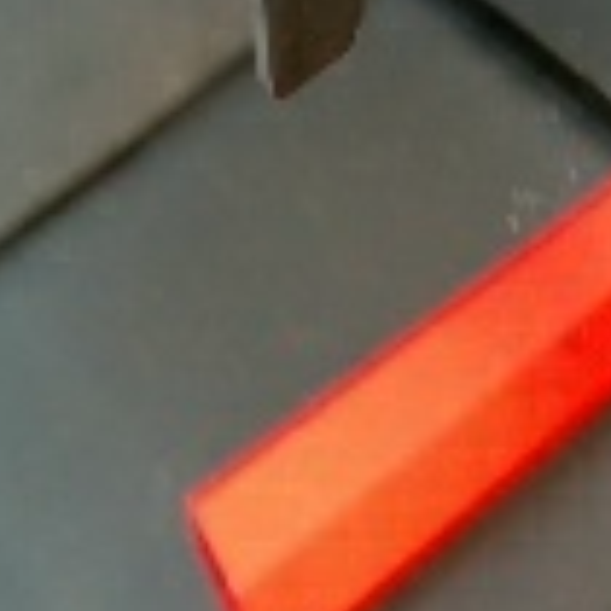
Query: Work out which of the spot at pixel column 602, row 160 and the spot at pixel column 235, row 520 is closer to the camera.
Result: The spot at pixel column 235, row 520
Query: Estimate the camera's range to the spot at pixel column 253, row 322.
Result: 28.2 cm
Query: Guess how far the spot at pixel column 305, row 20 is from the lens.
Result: 14.1 cm
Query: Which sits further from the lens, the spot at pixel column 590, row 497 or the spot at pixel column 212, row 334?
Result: The spot at pixel column 212, row 334
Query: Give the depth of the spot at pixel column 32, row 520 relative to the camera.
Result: 25.5 cm
